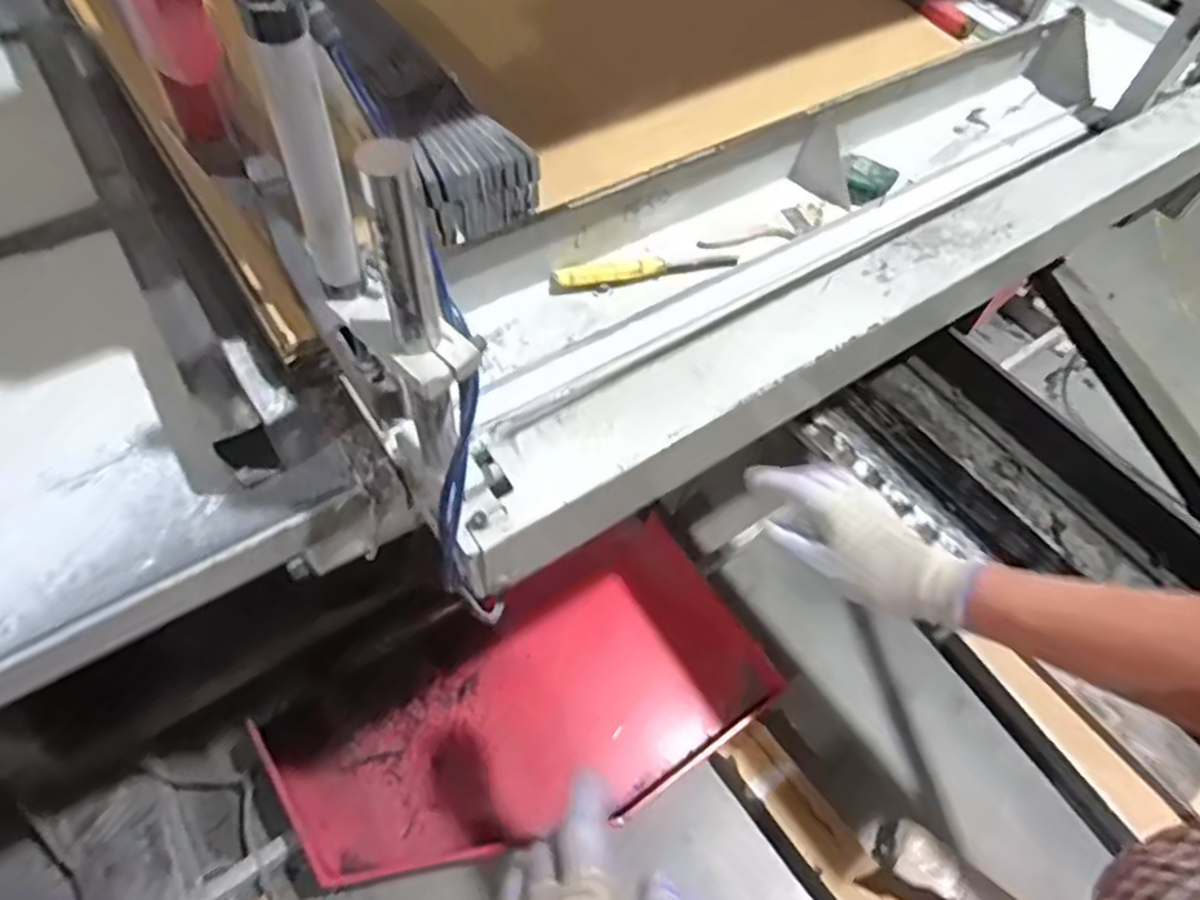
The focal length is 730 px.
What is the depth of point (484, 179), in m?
0.674
